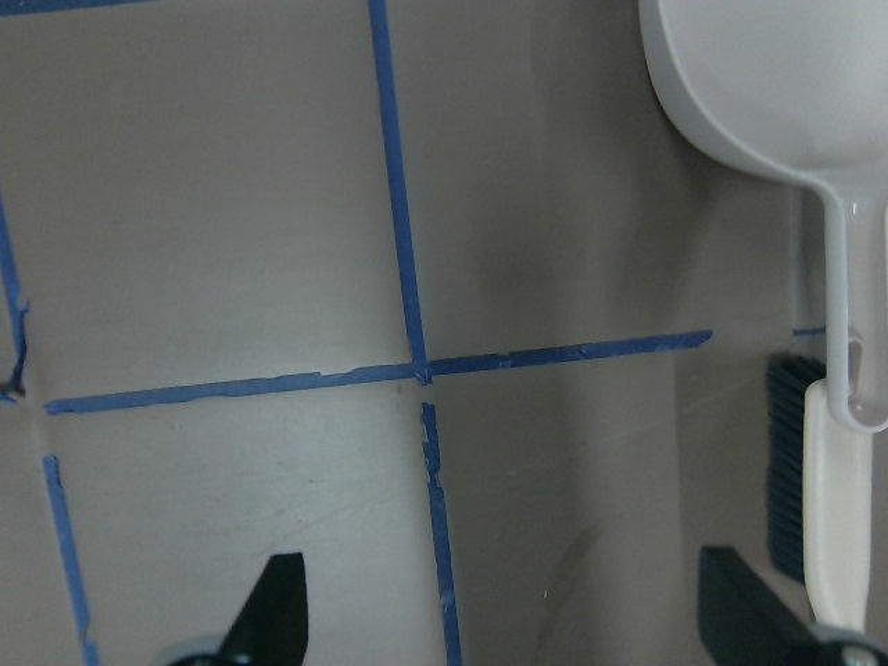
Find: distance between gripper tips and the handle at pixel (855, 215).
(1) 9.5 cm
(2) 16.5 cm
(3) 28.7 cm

(3) 28.7 cm

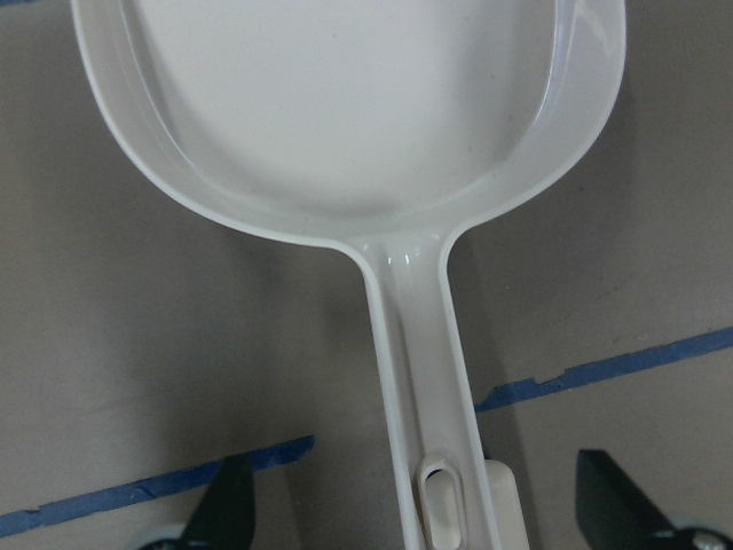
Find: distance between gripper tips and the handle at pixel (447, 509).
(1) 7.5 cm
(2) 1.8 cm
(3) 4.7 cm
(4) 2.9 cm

(4) 2.9 cm

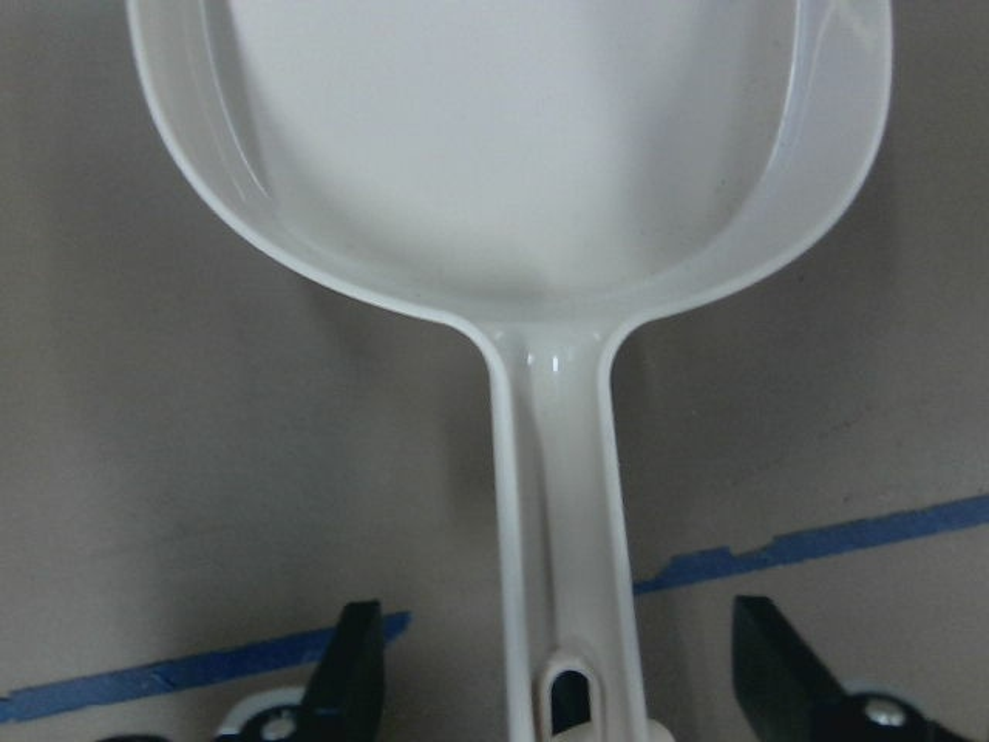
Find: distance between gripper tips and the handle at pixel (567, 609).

0.7 cm

